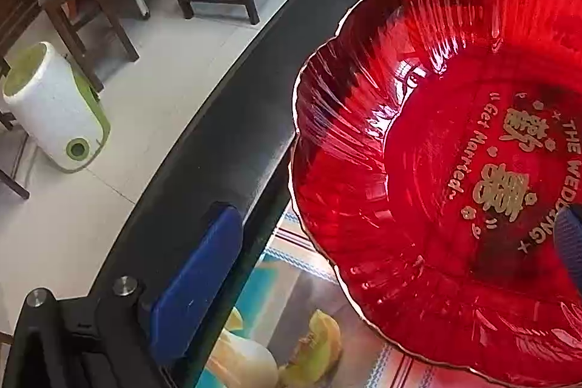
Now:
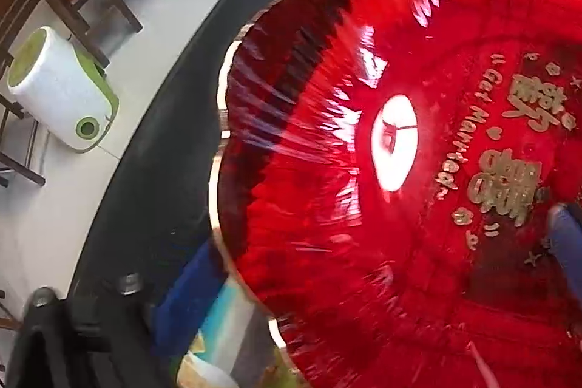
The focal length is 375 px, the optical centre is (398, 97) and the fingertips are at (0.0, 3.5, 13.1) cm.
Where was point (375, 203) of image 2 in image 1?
[401, 200]
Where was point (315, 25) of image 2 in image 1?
[358, 60]
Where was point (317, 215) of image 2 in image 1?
[361, 205]
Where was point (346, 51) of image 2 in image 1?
[381, 82]
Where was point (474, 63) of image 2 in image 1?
[476, 98]
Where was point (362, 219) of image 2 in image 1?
[392, 211]
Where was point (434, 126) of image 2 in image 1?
[445, 144]
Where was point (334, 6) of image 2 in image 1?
[372, 46]
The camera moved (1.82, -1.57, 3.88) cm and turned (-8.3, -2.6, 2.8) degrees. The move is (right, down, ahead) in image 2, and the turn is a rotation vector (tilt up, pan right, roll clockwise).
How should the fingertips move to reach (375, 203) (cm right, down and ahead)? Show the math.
Match in image 1: (401, 200)
Lens distortion: small
Without the rotation = (401, 200) rotated by (8.3, 2.6, -2.8) degrees = (421, 143)
Shift in y = 143 - 203 = -60 px
Pixels from centre = 143 - 97 = 46 px
Depth = (focal length * move down - pixels from centre * move ahead) / shift = (375 * (-1.57) - 46 * 3.88) / (-60) = (-588.75 - 178.48) / (-60) = -767.23 / (-60) = 12.8 cm
Right of the camera = (x - centre x) * depth / focal length = (375 - 398) * 12.8 / 375 = -0.8 cm
Down from the camera = (y - centre y) * depth / focal length = (203 - 97) * 12.8 / 375 = 3.6 cm
Offset = (right, down, depth) - fingertips = (-0.8, 3.6, 12.8) - (0.0, 3.5, 13.1) = (-0.8, 0.1, -0.3) cm
If I closed now, would that point be between the fingertips? yes
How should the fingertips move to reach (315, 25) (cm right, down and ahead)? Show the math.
Match in image 1: (358, 60)
Lens distortion: small
Without the rotation = (358, 60) rotated by (8.3, 2.6, -2.8) degrees = (371, 6)
Shift in x = 371 - 315 = 56 px
Pixels from centre = 371 - 398 = -27 px
Depth = (focal length * move right - pixels from centre * move ahead) / shift = (375 * 1.82 - (-27) * 3.88) / 56 = (682.5 - (-104.76)) / 56 = 787.26 / 56 = 14.1 cm
Right of the camera = (x - centre x) * depth / focal length = (315 - 398) * 14.1 / 375 = -3.1 cm
Down from the camera = (y - centre y) * depth / focal length = (25 - 97) * 14.1 / 375 = -2.7 cm
Offset = (right, down, depth) - fingertips = (-3.1, -2.7, 14.1) - (0.0, 3.5, 13.1) = (-3.1, -6.2, 1.0) cm
If I closed now, would that point be between the fingertips? no
